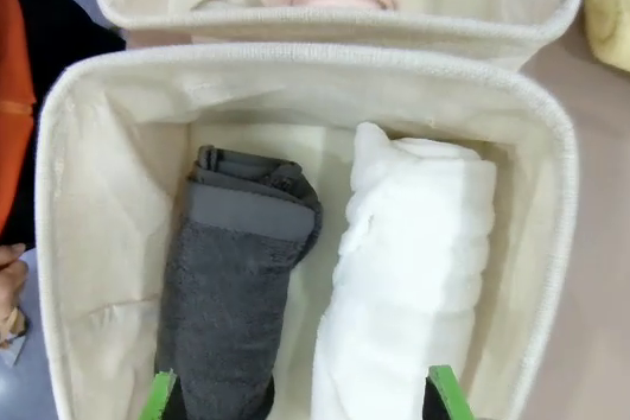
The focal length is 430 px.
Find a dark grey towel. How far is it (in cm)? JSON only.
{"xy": [253, 221], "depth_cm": 22.2}
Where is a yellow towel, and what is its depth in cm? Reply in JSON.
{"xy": [629, 4], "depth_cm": 14.8}
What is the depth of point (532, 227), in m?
0.156
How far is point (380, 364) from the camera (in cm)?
21.8
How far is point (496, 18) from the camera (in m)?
0.218
